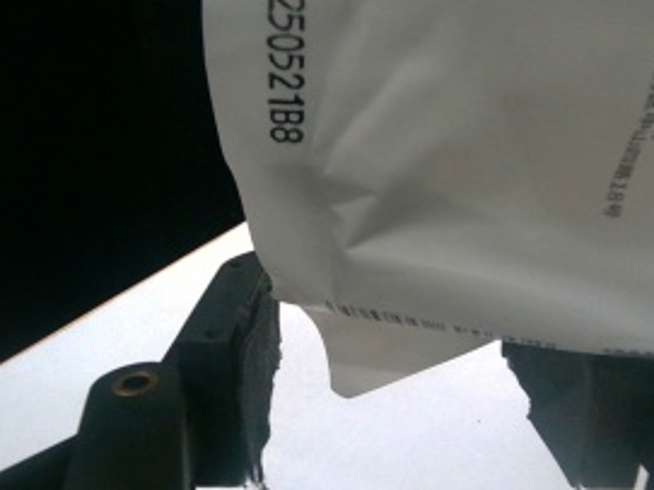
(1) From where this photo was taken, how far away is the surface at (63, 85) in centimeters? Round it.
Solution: 98 cm
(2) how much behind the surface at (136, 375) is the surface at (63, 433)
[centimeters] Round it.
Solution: 22 cm
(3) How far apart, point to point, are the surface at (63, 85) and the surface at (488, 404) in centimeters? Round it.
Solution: 98 cm
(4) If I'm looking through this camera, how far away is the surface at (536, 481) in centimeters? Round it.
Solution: 22 cm
